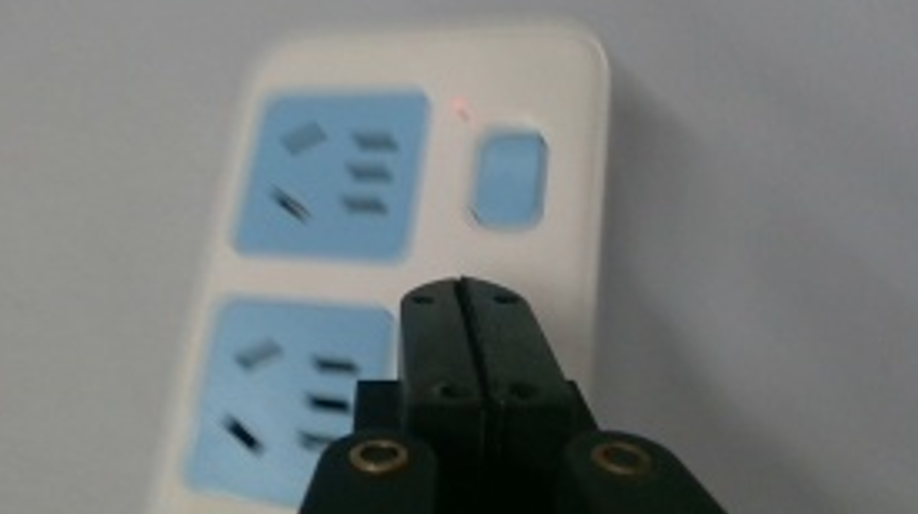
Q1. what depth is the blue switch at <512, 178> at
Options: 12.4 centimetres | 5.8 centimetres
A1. 12.4 centimetres

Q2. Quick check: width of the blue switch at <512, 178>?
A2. 1.2 centimetres

